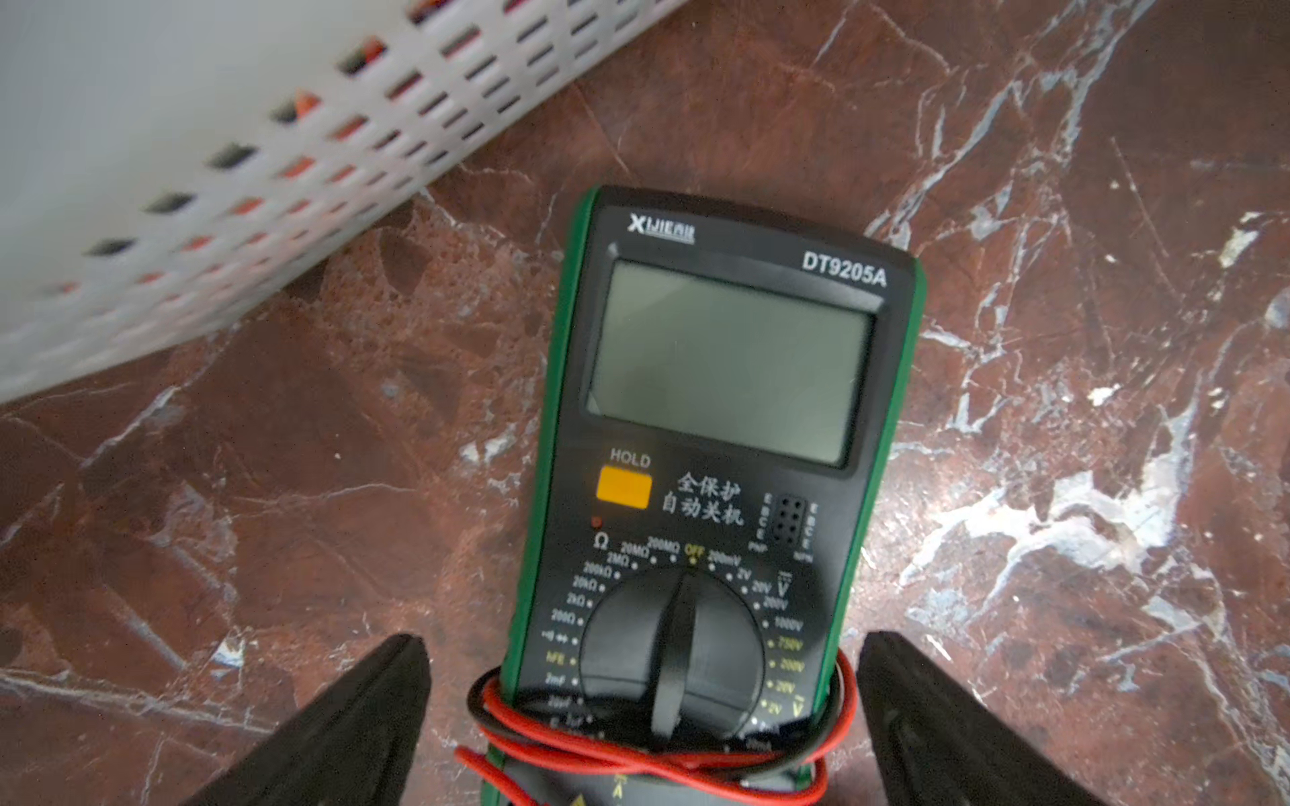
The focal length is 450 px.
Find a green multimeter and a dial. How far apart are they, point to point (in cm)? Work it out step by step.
Green multimeter: pixel (736, 326), depth ≈ 10.7 cm
Dial: pixel (674, 659), depth ≈ 10.5 cm
Difference across the image ≈ 7.4 cm
Depth difference = 10.7 - 10.5 = 0.2 cm
Total distance = √(difference across the image² + depth difference²) = √(7.4² + 0.2²) = 7.4 cm
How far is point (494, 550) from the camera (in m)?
0.145
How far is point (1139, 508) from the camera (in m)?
0.137
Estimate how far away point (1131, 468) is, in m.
0.136
